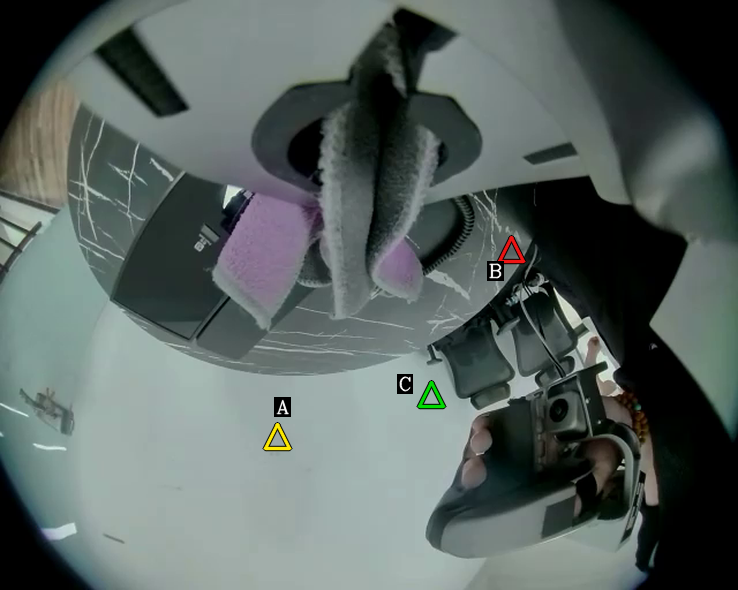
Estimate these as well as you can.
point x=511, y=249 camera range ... 0.235 m
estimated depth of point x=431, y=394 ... 1.153 m
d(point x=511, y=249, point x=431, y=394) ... 1.250 m
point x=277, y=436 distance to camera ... 0.525 m
